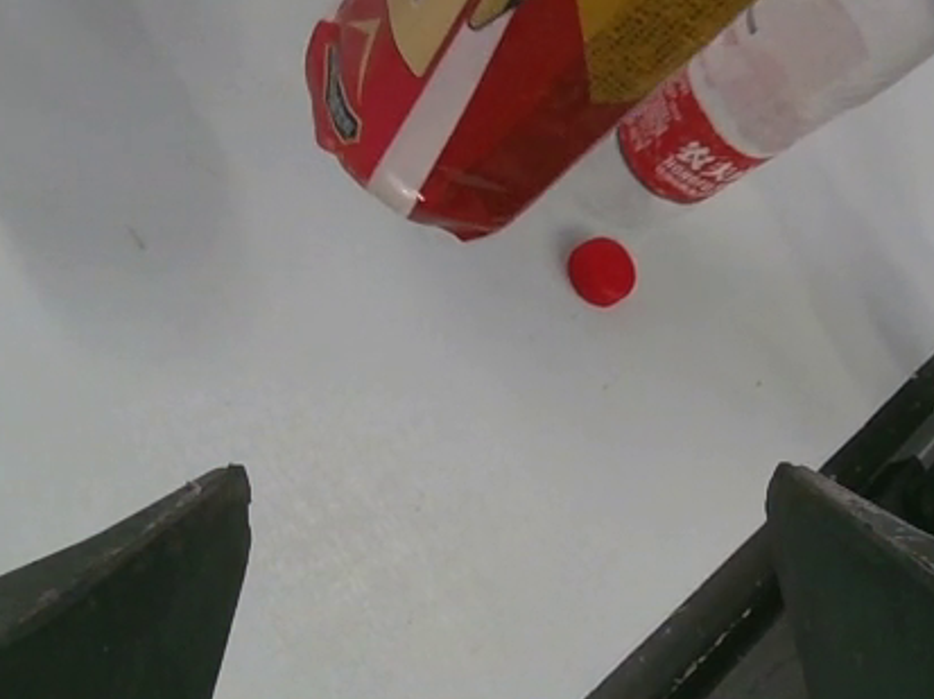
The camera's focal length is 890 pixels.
Relative to the red-and-white label at pixel (684, 161), is the camera's pointing error a leftward one?
Yes.
Would a small pan to the left move the red-and-white label at pixel (684, 161) closer to the edge of the picture?
Yes.
